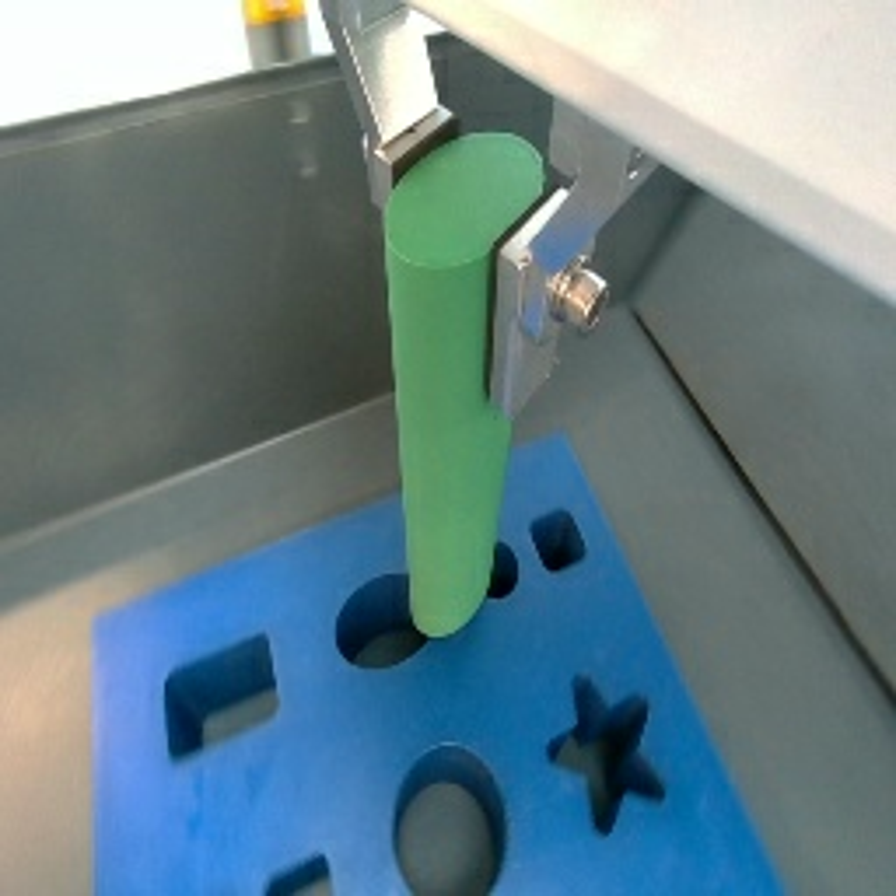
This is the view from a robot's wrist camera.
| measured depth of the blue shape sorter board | 222 millimetres |
